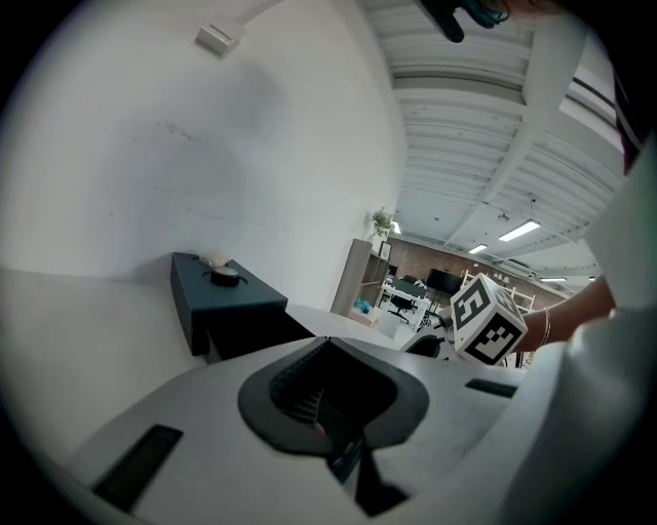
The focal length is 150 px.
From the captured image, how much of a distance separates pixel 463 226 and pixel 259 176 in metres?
4.048

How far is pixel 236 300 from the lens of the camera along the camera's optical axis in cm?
18.3

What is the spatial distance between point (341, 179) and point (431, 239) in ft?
15.305

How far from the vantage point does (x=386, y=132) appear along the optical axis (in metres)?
0.920

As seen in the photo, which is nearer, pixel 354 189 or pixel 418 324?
pixel 354 189

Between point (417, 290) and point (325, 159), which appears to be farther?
point (417, 290)

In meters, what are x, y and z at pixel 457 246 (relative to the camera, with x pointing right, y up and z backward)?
(4.068, 0.506, -3.996)

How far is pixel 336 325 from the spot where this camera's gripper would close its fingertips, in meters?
0.266

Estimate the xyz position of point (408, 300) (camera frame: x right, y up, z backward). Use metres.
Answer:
(1.895, -0.895, -3.328)

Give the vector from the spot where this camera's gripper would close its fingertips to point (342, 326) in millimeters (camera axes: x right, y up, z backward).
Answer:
(30, -103, -251)

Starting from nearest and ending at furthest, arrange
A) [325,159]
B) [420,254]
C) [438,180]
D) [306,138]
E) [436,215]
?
[306,138] → [325,159] → [438,180] → [436,215] → [420,254]

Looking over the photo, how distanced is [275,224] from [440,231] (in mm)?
4672

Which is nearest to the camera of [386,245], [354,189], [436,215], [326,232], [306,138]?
[306,138]

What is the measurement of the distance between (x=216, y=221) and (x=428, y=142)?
225.7 centimetres

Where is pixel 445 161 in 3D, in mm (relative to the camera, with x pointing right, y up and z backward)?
(1555, 1338, -1533)

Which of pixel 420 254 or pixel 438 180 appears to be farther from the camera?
pixel 420 254

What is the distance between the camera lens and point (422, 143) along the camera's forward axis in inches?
56.38

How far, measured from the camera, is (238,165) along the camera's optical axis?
12.05 inches

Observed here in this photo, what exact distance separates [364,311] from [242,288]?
3.785 ft

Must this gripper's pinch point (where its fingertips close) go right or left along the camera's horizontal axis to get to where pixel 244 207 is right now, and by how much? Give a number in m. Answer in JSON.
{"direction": "left", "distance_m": 0.219}

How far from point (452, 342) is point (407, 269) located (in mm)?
4985

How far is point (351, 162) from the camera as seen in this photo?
26.80 inches

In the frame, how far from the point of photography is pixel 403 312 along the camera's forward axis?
3.746m

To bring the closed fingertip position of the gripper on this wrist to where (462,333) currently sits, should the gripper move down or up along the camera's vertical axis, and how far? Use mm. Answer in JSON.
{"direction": "down", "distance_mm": 22}

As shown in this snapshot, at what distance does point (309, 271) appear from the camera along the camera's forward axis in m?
0.679

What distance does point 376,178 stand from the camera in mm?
983

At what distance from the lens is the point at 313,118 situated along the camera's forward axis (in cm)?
41.5
